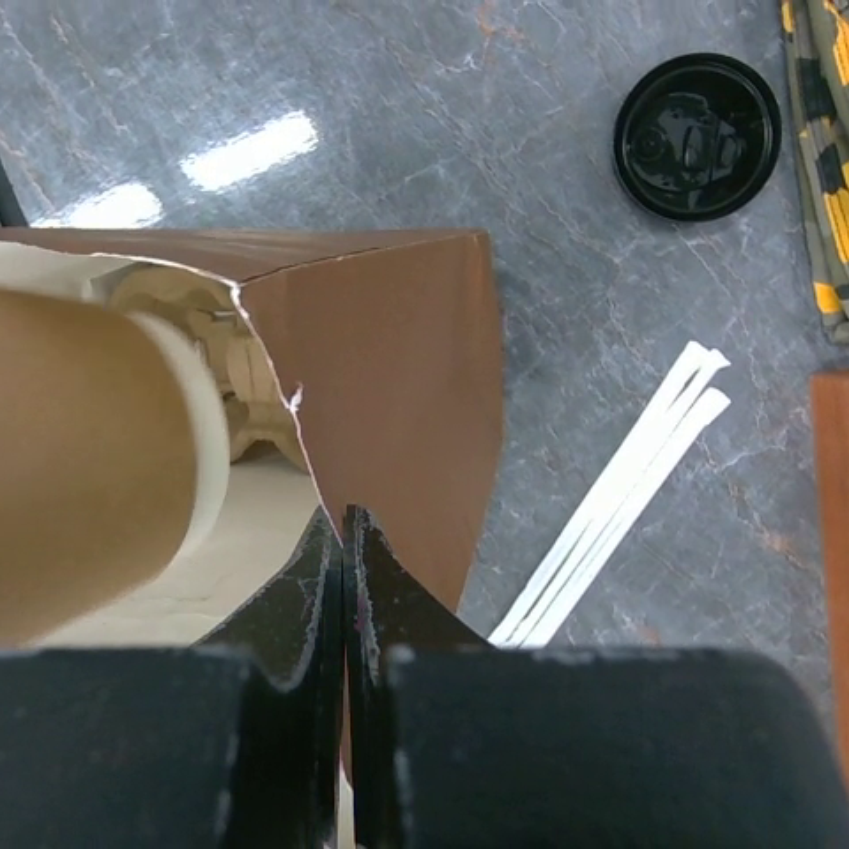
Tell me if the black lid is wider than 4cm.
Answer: yes
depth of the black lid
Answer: 39.2cm
